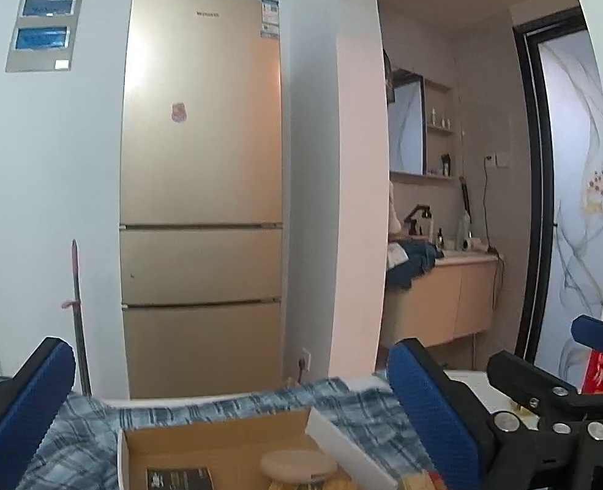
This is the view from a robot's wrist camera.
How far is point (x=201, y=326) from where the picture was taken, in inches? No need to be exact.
45 inches
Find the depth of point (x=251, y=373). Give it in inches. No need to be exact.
49 inches
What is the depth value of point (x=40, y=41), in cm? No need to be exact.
122 centimetres
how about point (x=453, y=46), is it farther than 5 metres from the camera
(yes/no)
No
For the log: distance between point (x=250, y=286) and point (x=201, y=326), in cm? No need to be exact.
20 centimetres
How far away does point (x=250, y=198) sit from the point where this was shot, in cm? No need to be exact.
119 centimetres
